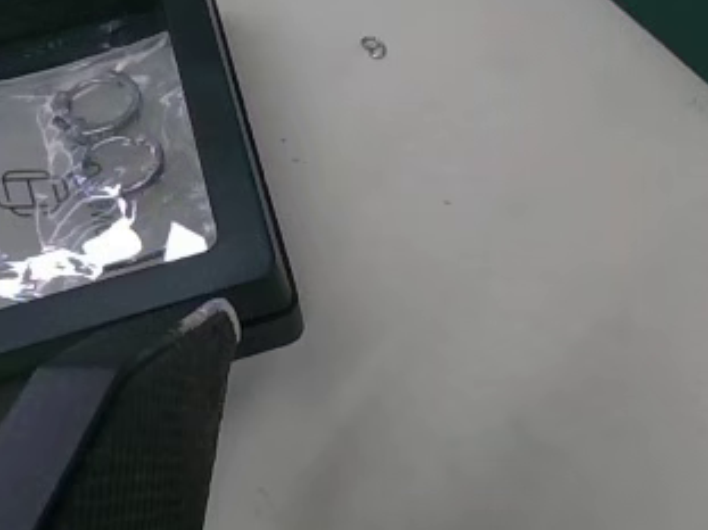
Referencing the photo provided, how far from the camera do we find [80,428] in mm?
72

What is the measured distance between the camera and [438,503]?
115 millimetres

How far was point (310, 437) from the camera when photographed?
12.2 cm

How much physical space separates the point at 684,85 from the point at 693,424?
6.0 centimetres

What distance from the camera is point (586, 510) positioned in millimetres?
113

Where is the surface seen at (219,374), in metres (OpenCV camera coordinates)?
(-0.015, 0.013, 0.106)

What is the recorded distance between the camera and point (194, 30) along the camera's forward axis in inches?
5.34

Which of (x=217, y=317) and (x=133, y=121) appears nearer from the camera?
(x=217, y=317)

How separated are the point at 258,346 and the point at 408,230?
0.03 metres

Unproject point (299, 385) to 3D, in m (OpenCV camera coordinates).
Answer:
(-0.007, 0.017, 0.126)

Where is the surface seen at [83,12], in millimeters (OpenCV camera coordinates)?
(-43, -40, 148)

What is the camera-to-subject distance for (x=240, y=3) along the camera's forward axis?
163mm

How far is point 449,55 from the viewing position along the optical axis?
153 mm

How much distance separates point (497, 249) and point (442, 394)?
0.03 meters

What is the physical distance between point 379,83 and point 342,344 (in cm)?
4.8

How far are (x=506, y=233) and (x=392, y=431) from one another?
0.115ft

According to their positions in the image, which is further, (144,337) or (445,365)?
(445,365)

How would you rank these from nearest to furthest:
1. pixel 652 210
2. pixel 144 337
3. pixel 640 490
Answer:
1. pixel 144 337
2. pixel 640 490
3. pixel 652 210

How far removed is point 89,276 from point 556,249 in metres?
0.07

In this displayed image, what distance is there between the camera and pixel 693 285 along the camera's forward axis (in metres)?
0.13

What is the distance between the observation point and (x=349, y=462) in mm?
119

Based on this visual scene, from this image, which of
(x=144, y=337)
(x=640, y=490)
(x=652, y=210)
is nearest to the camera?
(x=144, y=337)

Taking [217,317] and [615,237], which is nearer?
[217,317]
